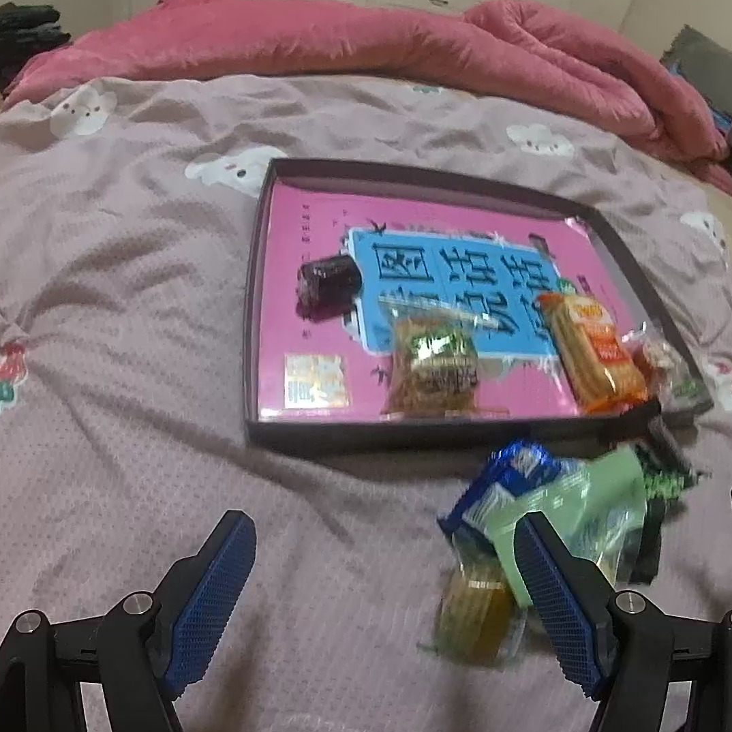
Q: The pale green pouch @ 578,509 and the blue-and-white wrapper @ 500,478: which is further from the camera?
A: blue-and-white wrapper
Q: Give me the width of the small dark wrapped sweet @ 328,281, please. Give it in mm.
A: 38
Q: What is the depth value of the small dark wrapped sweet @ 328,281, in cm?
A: 22.3
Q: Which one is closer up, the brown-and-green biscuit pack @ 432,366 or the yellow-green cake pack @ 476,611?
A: yellow-green cake pack
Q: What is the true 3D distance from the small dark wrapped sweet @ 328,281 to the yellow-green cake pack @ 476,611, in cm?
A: 18.0
